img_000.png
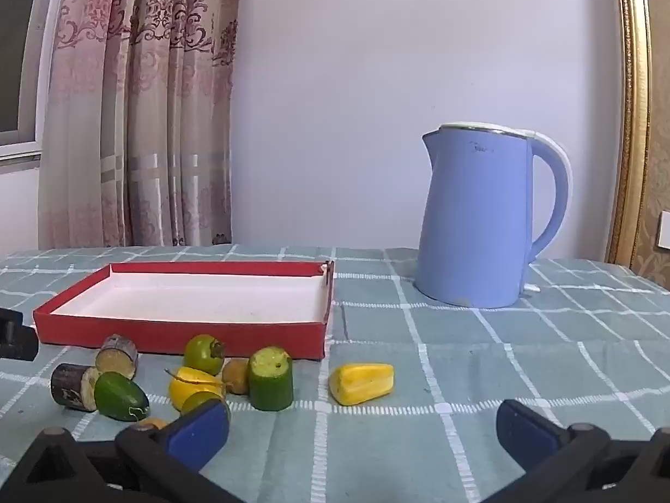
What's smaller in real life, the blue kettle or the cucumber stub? the cucumber stub
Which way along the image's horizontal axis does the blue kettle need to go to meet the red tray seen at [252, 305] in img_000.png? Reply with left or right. left
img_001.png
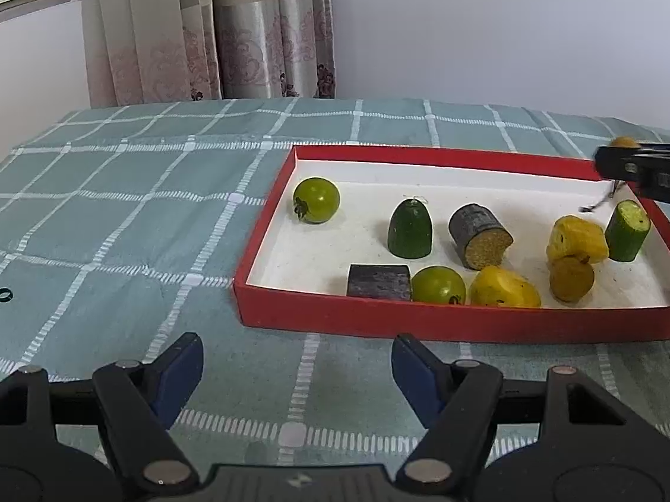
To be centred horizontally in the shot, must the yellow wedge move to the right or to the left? left
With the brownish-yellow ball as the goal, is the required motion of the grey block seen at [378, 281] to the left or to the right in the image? right
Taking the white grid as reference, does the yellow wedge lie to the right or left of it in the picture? right
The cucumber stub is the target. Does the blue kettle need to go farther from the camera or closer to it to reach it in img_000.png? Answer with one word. closer
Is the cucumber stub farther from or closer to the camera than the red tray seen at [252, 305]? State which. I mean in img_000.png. closer
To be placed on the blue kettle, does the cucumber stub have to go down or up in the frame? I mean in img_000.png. up
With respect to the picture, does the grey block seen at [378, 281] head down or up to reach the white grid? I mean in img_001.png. up
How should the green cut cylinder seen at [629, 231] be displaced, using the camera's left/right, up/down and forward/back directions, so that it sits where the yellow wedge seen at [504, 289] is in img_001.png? 131 millimeters to the left, then 33 millimeters down, then 34 millimeters back
